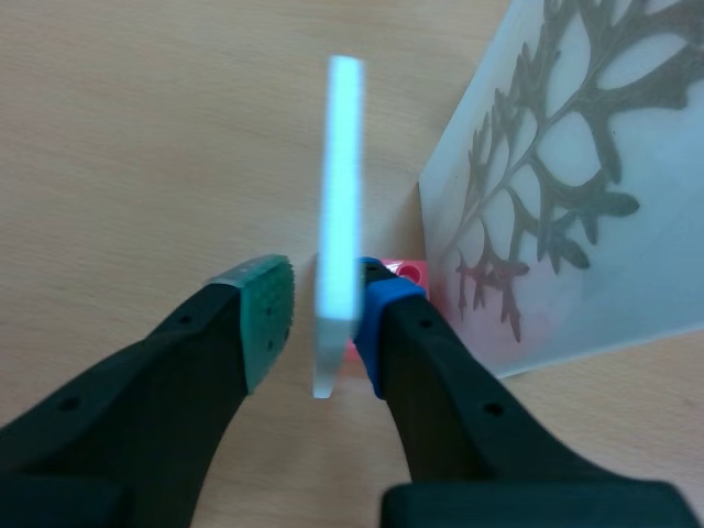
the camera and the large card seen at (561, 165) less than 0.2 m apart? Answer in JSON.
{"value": true}
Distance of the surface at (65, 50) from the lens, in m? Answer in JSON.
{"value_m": 0.191}
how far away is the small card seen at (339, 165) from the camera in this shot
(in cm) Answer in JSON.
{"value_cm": 7.5}
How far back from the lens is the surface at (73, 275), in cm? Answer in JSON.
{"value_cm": 15.2}
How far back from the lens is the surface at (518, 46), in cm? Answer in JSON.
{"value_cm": 10.5}
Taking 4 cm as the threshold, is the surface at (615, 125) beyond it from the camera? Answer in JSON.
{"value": true}
